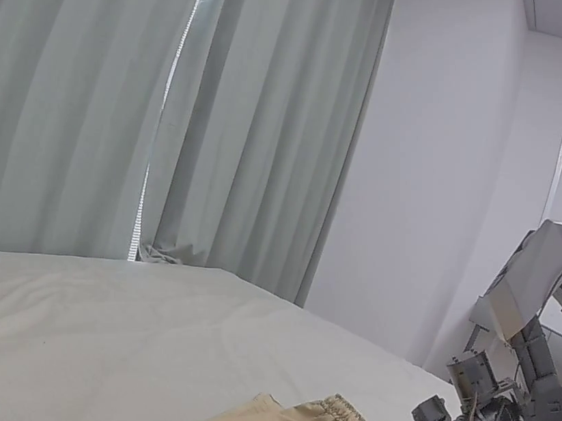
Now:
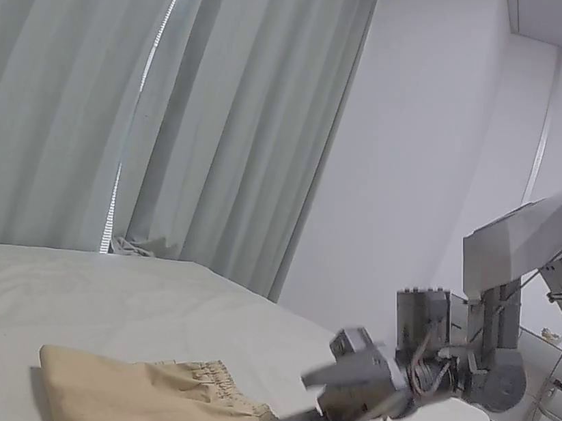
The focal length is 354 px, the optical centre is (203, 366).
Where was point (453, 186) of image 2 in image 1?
[477, 187]
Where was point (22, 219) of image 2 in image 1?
[51, 229]
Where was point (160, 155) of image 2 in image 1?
[186, 163]
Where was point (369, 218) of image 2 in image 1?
[394, 221]
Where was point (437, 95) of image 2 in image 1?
[458, 95]
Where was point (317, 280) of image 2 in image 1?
[343, 285]
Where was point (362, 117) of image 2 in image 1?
[384, 120]
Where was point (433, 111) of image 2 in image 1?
[455, 112]
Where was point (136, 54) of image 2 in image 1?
[159, 64]
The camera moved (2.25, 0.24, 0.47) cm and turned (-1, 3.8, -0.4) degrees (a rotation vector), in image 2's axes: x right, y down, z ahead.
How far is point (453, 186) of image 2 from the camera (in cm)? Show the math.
Same point in image 1: (477, 187)
Lens distortion: too large to triangulate
Depth ~ 171.0 cm
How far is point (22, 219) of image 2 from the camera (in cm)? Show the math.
Same point in image 1: (51, 229)
Lens distortion: too large to triangulate
Depth ~ 108.8 cm
